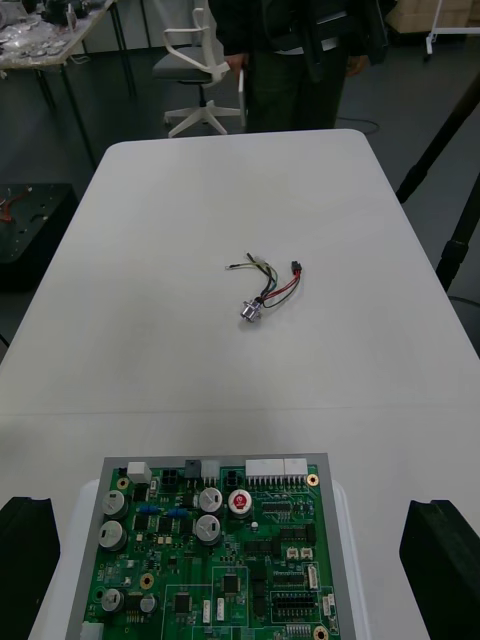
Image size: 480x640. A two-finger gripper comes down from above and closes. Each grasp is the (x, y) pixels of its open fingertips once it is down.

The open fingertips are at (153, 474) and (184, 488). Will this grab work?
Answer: No

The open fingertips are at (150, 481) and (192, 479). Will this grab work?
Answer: No

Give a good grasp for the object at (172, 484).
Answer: [[171, 445], [172, 520]]

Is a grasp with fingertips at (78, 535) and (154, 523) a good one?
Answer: Yes

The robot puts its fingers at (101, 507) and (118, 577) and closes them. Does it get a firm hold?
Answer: No

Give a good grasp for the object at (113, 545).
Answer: [[75, 545], [155, 536]]

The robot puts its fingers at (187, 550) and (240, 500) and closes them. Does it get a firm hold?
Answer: No

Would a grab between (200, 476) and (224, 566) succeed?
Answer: Yes

